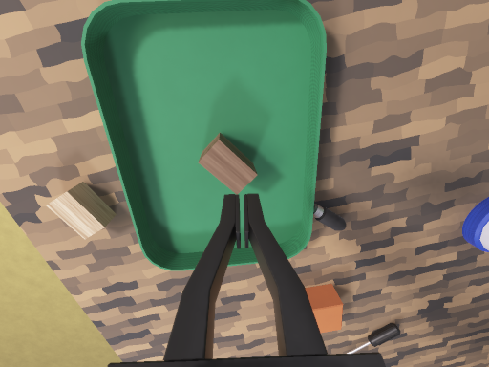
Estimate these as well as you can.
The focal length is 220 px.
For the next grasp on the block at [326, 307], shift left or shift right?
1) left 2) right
2
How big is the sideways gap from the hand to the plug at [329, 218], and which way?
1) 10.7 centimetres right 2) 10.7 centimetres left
1
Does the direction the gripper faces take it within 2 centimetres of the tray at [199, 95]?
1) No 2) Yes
1
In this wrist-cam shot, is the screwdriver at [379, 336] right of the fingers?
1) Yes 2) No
1
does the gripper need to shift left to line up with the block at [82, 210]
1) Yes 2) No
1
